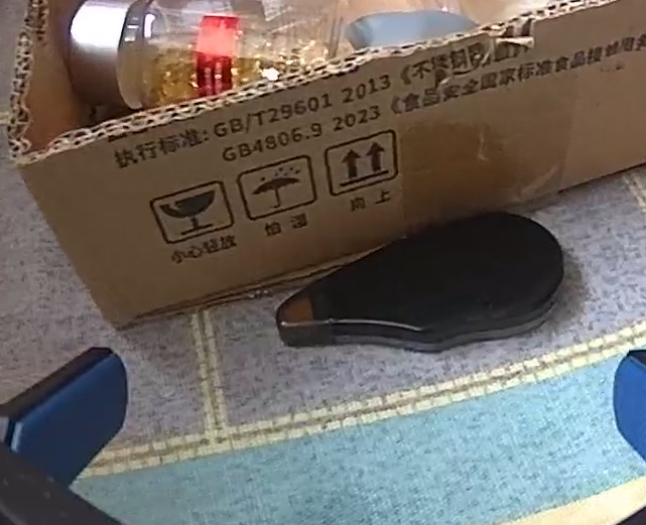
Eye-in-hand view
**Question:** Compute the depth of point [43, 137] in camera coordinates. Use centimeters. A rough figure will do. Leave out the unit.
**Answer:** 19

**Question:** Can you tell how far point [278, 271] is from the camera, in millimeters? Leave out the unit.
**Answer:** 231

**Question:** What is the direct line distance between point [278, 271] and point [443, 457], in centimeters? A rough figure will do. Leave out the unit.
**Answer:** 8

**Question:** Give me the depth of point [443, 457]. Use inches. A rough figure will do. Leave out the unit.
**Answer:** 8

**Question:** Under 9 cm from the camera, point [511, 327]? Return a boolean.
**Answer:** False

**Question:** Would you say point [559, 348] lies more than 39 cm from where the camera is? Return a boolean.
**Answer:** False

